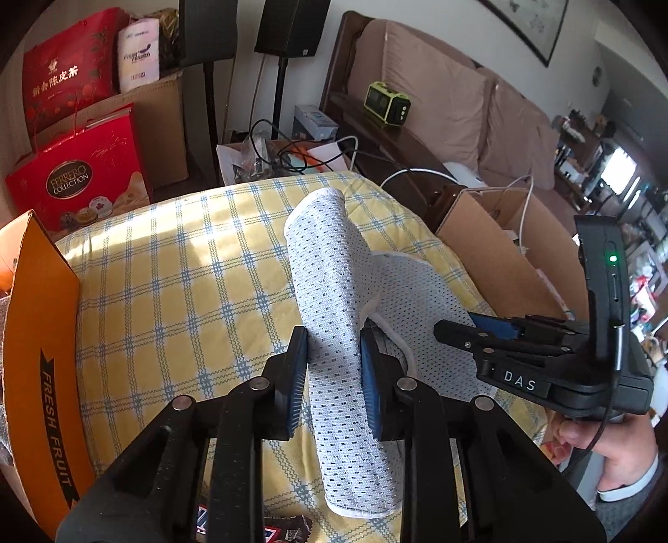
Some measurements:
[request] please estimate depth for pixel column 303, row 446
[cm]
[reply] Approximately 13.5 centimetres.
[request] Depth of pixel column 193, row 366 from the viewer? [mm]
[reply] Approximately 152 millimetres.
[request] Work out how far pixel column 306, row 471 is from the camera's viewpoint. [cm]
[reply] Approximately 12.4 centimetres.
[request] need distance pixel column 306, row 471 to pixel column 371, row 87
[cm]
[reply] Approximately 78.0 centimetres.
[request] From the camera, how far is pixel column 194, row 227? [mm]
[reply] Approximately 226 millimetres.
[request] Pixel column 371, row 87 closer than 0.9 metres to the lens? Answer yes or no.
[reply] Yes.
